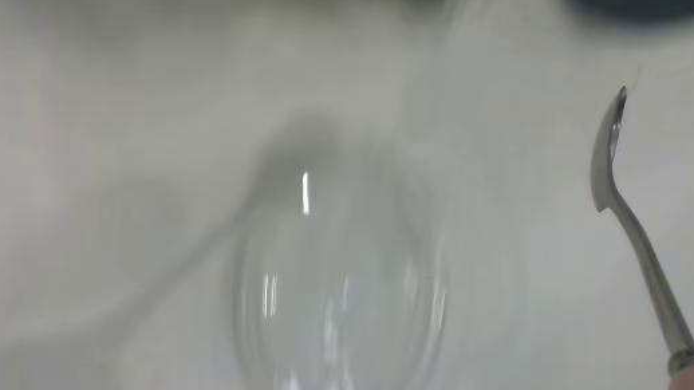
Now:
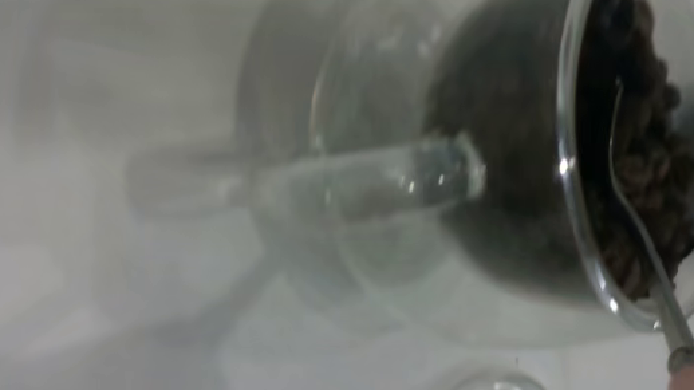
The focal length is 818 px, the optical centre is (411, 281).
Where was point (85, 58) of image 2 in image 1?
out of view
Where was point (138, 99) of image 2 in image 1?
out of view
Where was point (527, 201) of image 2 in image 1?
out of view
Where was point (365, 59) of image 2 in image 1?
out of view
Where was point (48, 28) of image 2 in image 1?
out of view
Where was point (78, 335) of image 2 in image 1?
out of view
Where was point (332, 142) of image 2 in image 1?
out of view
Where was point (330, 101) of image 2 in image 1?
out of view
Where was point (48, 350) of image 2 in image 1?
out of view
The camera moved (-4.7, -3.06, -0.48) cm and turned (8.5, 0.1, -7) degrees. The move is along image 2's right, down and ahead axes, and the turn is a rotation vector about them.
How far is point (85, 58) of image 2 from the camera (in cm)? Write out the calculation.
Match in image 1: out of view, so can't triangulate
Depth ≈ 16.3 cm
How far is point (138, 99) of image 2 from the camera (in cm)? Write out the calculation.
Match in image 1: out of view, so can't triangulate
Depth ≈ 17.2 cm
